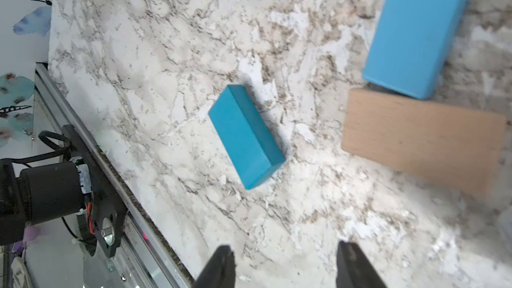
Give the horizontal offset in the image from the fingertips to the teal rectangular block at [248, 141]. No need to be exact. Left: 2 centimeters.
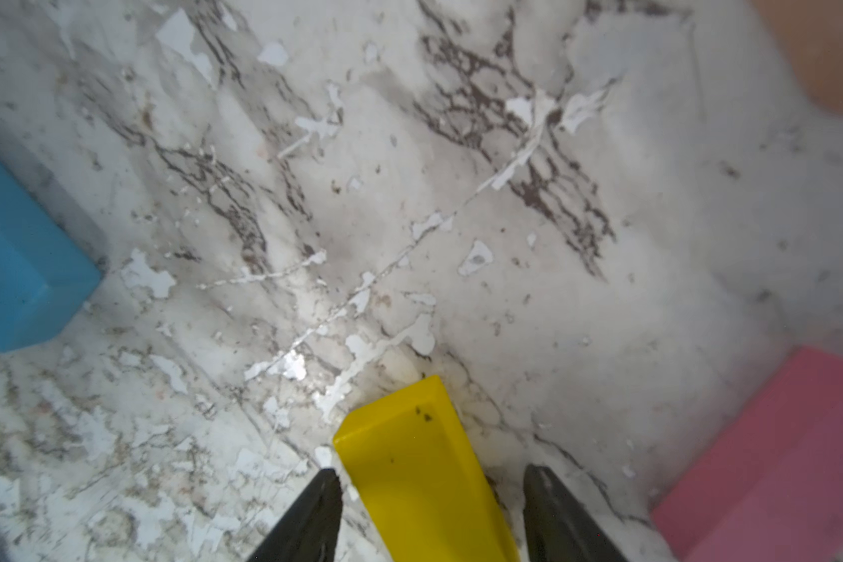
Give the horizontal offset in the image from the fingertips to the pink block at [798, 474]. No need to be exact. Right: 9 centimeters.
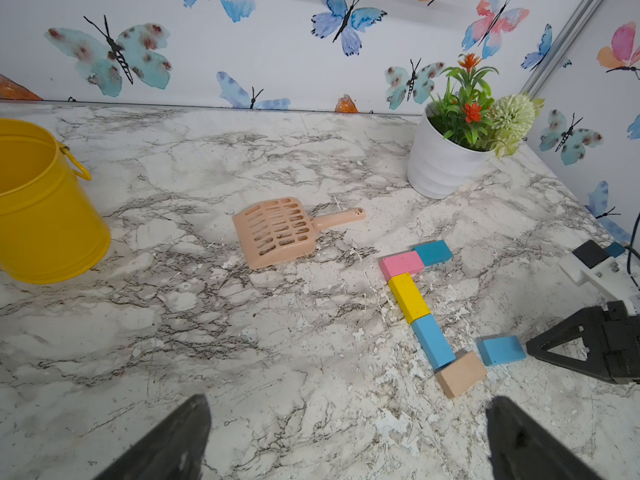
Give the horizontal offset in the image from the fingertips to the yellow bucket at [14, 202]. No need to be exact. Left: 27 centimeters.
